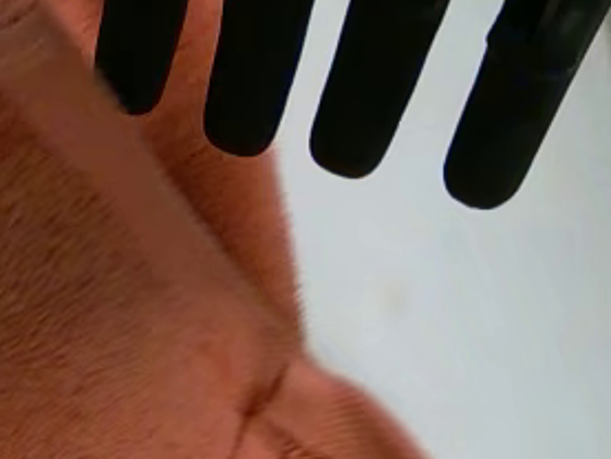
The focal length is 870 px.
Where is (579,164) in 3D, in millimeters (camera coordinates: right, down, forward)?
(158, -36, 556)

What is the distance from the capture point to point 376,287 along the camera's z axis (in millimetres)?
337

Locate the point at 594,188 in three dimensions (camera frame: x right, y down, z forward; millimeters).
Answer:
(170, -23, 566)

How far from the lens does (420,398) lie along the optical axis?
1.111 ft

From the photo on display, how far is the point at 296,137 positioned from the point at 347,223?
37 mm

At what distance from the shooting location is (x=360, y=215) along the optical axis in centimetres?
34.6

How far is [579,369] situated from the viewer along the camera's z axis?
457mm

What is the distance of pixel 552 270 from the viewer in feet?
1.540

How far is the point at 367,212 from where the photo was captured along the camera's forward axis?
34.9 centimetres

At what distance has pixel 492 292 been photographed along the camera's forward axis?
0.410 m

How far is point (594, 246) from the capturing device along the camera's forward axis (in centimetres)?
53.1

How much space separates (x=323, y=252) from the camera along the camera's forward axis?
31.8cm

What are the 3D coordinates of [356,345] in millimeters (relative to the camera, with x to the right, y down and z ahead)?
(17, 42, 316)
